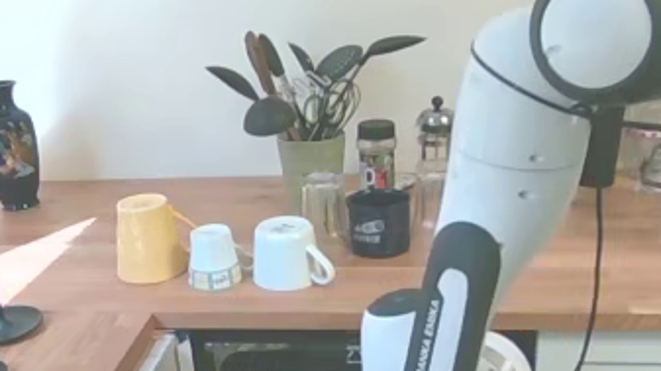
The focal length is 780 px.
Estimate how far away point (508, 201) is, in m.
0.630
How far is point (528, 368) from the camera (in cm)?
77.8
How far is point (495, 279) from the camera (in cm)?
63.2
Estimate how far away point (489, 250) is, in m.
0.628
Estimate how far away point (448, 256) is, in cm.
64.6
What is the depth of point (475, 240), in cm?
63.2
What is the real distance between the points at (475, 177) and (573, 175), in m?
0.081
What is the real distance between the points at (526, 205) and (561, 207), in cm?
4.2
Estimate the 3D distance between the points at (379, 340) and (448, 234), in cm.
17.8
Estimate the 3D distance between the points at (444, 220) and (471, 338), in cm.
10.2
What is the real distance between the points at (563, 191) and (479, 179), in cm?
7.0
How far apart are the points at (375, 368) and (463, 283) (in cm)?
19.3
